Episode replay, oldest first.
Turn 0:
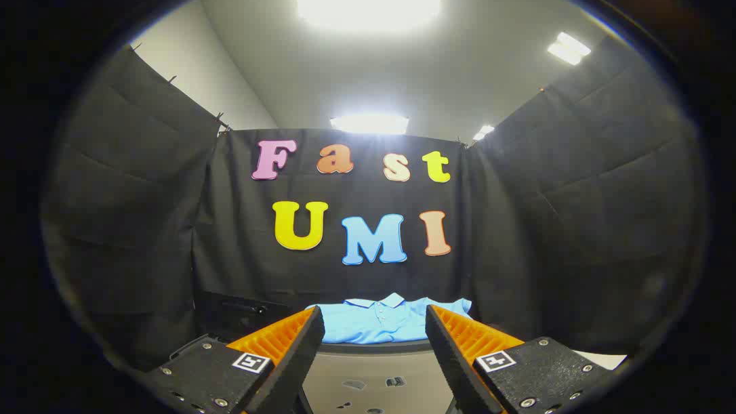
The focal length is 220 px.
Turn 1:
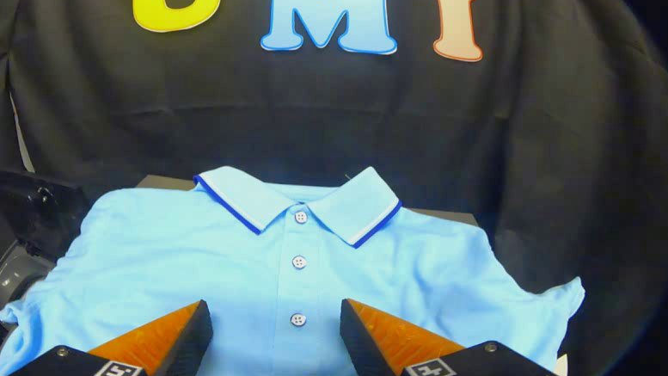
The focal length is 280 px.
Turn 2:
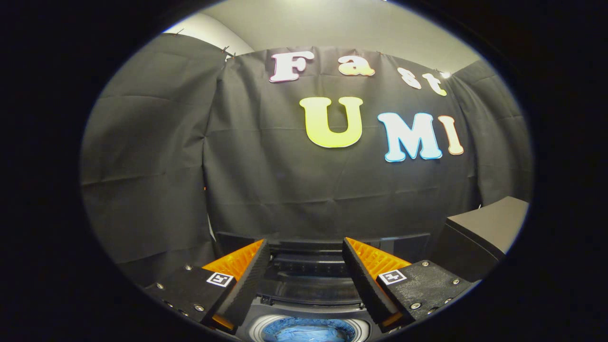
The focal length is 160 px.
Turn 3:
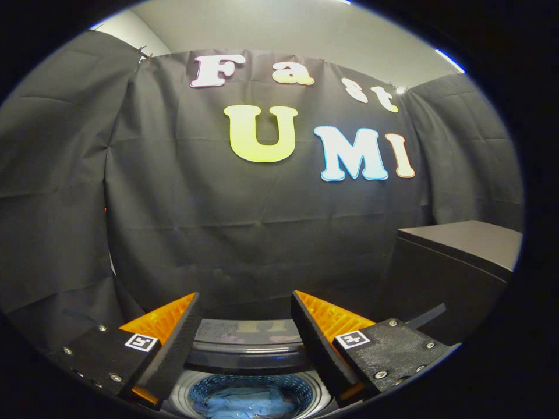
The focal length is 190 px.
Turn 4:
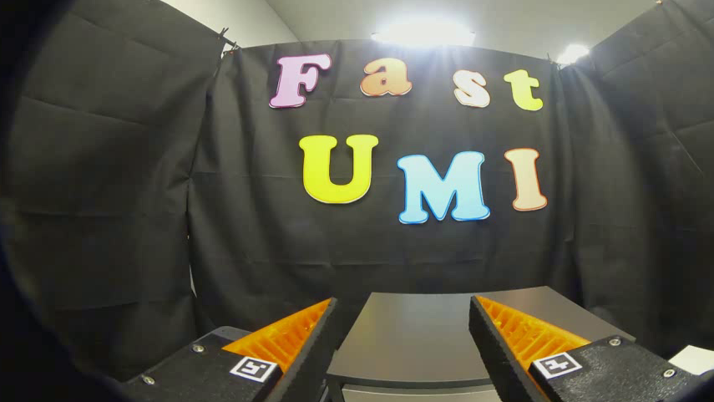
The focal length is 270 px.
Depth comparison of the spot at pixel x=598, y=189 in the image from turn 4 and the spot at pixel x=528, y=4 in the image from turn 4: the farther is the spot at pixel x=528, y=4 in the image from turn 4.
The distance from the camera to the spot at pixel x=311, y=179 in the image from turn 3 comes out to 30.9 in.
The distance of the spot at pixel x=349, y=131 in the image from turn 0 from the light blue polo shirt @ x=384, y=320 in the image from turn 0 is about 54.3 in.
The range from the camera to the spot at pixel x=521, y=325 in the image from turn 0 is 25.3 in.
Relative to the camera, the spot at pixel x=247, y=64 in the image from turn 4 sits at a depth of 44.3 in.
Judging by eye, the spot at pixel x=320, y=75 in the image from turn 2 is 27.7 in from the camera.
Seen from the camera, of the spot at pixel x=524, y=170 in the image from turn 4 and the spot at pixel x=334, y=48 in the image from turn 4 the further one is the spot at pixel x=334, y=48 in the image from turn 4.
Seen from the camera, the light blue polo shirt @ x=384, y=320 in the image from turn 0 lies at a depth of 18.3 in.
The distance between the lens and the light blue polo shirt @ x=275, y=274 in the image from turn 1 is 6.6 in.
